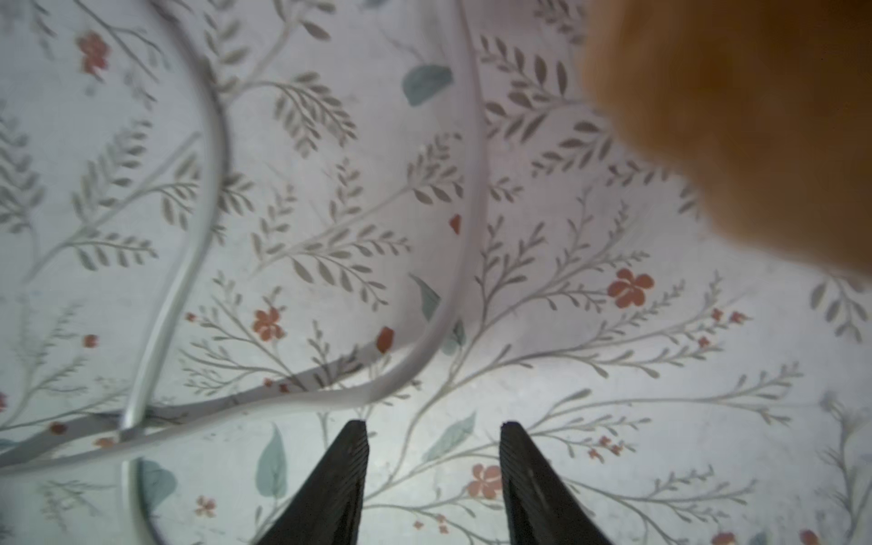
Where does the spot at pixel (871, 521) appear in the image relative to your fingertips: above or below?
below
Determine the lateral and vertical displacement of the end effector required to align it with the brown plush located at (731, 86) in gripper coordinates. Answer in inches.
3.8 inches to the right, then 3.7 inches up
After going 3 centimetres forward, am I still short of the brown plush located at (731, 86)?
yes
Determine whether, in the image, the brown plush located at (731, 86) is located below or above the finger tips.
above
